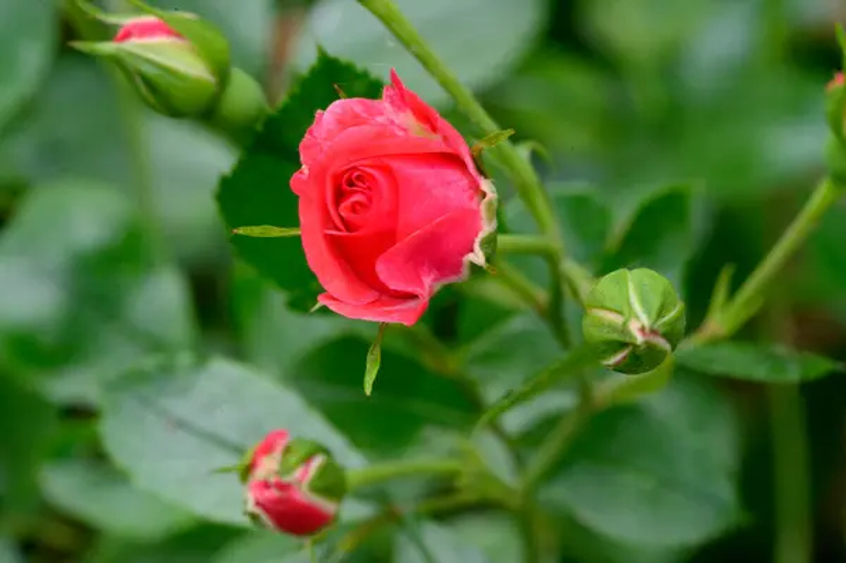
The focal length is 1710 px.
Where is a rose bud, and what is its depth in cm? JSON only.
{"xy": [389, 206], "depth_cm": 27.5}
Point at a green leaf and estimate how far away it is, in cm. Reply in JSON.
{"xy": [202, 429], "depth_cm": 37.7}
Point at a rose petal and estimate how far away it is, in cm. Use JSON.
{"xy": [329, 254], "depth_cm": 28.0}
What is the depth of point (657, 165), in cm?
54.6
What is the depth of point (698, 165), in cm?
52.9
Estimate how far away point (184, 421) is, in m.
0.38
